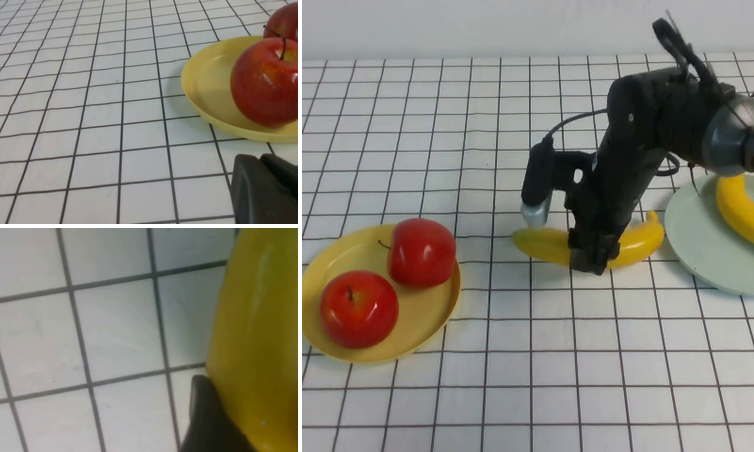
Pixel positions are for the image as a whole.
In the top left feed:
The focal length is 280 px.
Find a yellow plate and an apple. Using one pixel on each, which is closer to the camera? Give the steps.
Yellow plate: at (209, 88), depth ≈ 33.8 cm
Apple: at (265, 84), depth ≈ 24.1 cm
Comparison: 24.1 < 33.8
Closer to the camera: apple
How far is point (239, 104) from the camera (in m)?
0.27
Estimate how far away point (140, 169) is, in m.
0.27
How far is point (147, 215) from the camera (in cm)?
23.1
